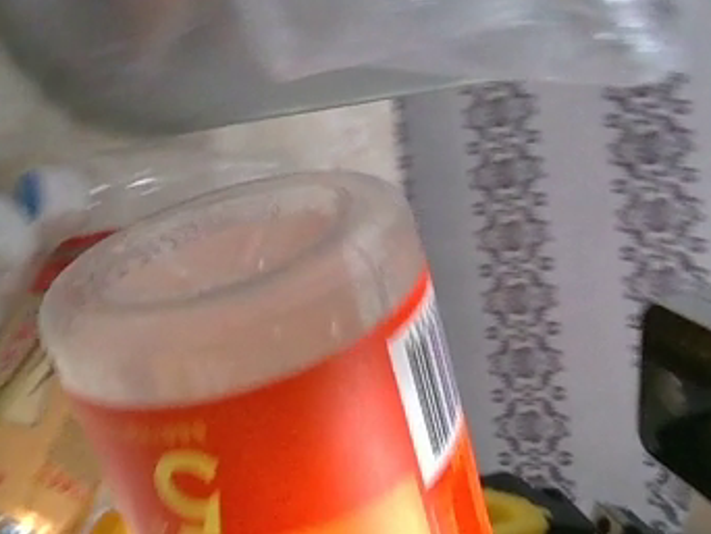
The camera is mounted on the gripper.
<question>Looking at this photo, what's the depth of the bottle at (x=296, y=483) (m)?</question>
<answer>0.107 metres.</answer>
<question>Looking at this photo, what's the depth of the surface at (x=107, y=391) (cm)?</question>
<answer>11.0 centimetres.</answer>
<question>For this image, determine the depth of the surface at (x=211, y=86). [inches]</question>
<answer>15.1 inches.</answer>
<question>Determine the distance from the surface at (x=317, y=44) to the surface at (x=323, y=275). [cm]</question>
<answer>18.0 centimetres.</answer>
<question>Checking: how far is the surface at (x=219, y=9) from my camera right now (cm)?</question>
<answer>33.4 centimetres.</answer>
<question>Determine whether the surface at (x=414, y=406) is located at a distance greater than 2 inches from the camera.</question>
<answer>Yes.</answer>
